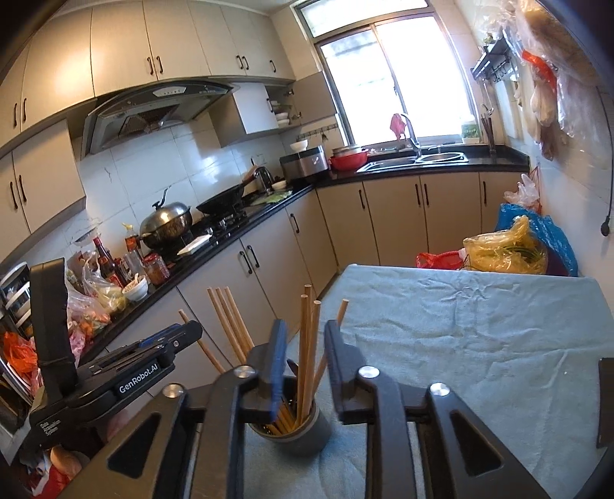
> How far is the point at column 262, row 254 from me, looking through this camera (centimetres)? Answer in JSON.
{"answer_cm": 123}
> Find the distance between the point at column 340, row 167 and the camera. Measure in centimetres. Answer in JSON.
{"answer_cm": 166}
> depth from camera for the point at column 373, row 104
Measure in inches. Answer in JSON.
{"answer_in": 63}
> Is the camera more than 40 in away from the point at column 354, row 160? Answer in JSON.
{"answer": true}
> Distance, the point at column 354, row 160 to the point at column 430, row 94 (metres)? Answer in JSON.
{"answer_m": 0.89}
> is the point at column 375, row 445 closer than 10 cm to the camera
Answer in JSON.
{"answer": true}
